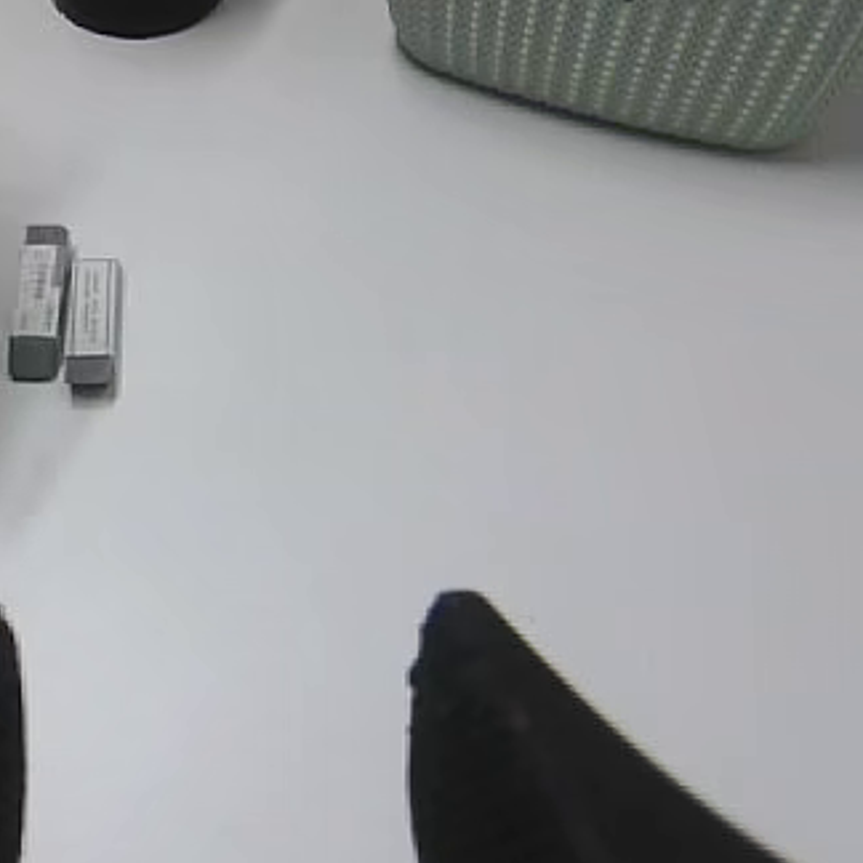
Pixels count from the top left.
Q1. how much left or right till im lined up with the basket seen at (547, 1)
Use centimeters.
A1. right 12.4

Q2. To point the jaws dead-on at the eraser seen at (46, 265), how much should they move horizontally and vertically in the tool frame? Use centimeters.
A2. left 5.6 and down 6.2

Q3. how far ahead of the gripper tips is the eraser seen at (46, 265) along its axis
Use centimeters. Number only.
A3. 33.9

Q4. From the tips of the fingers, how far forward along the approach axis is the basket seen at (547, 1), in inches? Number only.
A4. 15.5

